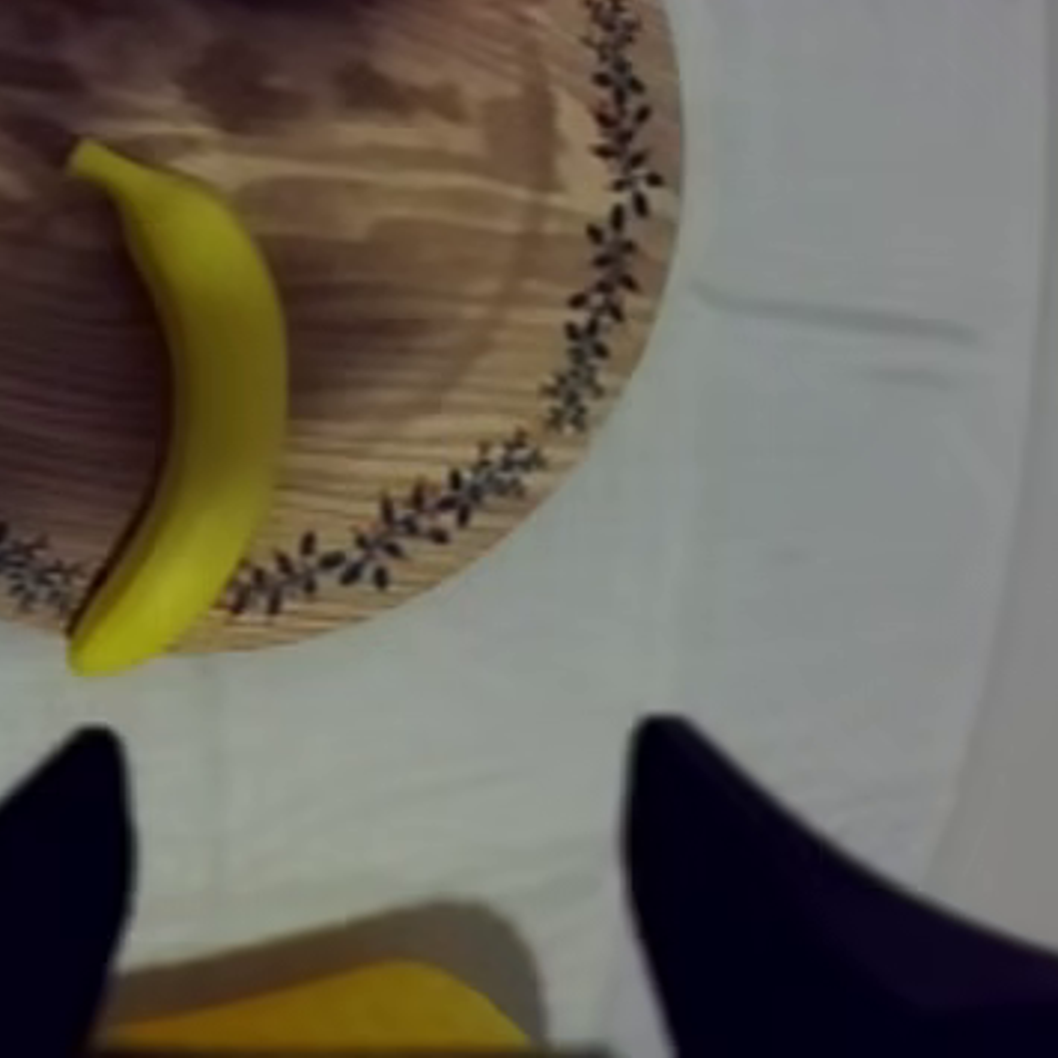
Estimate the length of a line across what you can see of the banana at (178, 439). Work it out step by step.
Real size ~ 12.3 cm
Endpoints: (178, 177), (178, 636)
Size in pixels = 636 - 177 = 459 px
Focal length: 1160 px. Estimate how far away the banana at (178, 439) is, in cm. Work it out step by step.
Depth = focal length * real size / size in pixels = 1160 * 12.3 / 459 = 31.1 cm
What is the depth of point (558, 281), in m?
0.358
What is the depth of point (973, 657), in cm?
48.7
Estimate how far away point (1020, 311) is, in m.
0.448
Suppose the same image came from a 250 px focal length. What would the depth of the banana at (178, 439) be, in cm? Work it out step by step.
Depth = focal length * real size / size in pixels = 250 * 12.3 / 459 = 6.7 cm
